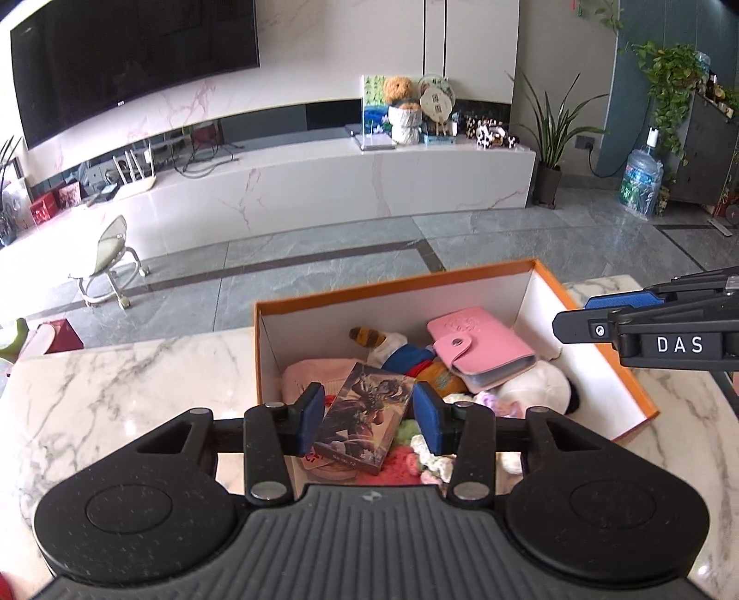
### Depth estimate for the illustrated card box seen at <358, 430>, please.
approximately 25.2 cm

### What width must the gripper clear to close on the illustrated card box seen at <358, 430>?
approximately 5.5 cm

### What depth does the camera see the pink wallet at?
approximately 30.6 cm

